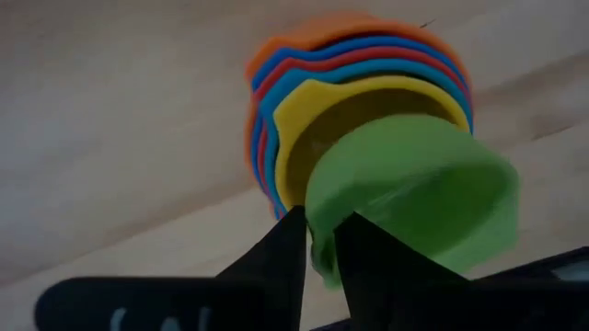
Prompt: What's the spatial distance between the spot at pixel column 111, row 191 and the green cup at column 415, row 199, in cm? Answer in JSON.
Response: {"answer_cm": 16.7}

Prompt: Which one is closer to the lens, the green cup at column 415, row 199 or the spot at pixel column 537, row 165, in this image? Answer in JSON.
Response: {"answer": "green cup at column 415, row 199"}

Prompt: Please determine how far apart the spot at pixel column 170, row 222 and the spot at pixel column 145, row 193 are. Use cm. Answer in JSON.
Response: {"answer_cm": 2.7}

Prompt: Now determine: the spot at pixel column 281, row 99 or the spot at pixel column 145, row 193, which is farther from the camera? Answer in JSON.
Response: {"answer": "spot at pixel column 145, row 193"}

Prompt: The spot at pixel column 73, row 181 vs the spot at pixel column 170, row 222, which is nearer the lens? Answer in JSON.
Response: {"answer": "spot at pixel column 73, row 181"}

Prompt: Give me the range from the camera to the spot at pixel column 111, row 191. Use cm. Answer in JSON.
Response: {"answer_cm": 17.6}

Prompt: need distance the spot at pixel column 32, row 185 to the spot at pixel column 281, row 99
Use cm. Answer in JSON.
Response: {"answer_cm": 16.3}

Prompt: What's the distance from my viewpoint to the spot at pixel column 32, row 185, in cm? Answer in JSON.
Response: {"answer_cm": 16.7}

